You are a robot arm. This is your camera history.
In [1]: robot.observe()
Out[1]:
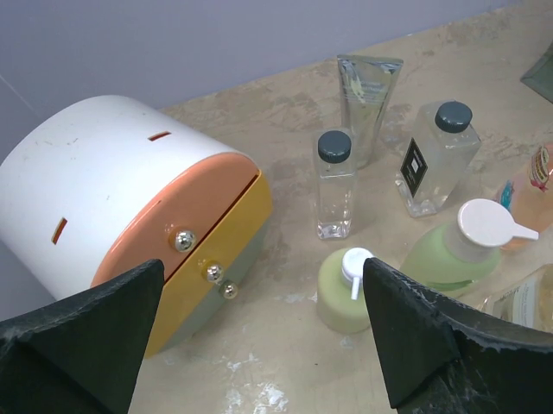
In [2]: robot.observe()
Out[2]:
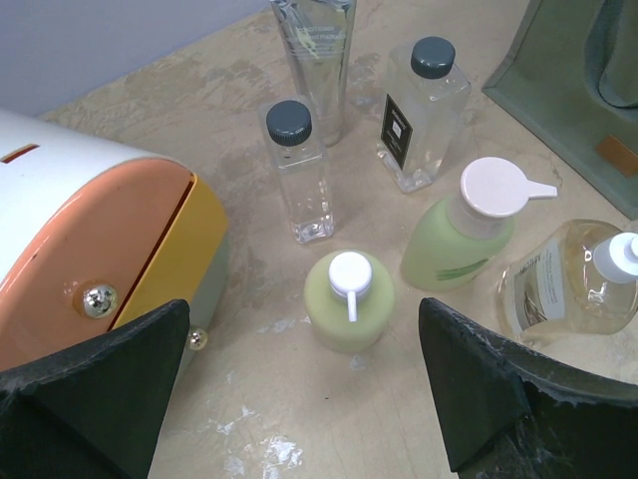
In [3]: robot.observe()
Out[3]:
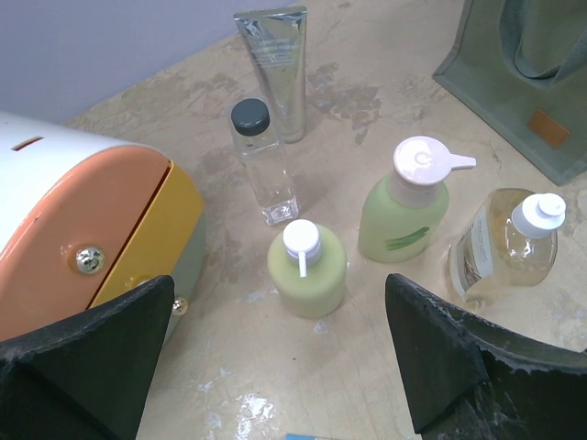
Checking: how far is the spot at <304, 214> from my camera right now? 48.4 cm
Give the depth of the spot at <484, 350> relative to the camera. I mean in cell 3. 7.3 cm
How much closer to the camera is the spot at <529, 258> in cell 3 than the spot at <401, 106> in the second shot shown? 8.7 cm
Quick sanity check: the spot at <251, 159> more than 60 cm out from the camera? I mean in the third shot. no
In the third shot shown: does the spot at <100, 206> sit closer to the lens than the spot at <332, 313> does yes
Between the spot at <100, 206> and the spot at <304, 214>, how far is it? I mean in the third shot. 27.2 cm
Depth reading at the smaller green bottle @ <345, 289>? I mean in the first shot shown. 33.4 cm
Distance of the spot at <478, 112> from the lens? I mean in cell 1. 58.4 cm
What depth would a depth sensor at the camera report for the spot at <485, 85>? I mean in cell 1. 61.2 cm
